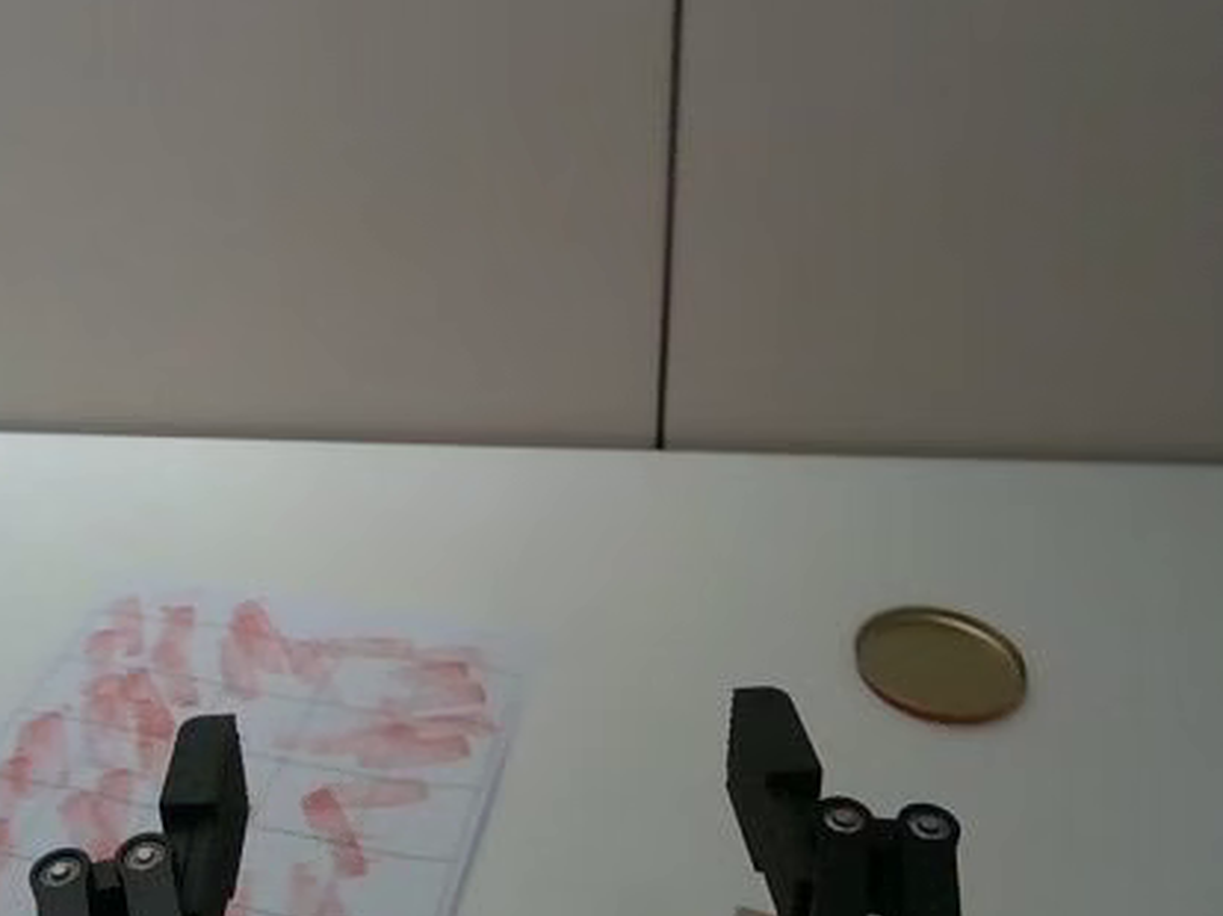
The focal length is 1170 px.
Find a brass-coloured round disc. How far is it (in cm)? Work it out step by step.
Pixel: (940, 666)
Endpoints: (856, 653), (1025, 677)
Size in the image = sqrt((1025 - 856)**2 + (677 - 653)**2) = 171 px
True size ~ 6.5 cm
Distance = focal length * true size / size in the image = 1170 * 6.5 / 171 = 44.5 cm
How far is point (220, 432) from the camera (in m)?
0.669
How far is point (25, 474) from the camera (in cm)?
63.6
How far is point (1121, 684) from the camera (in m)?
0.460
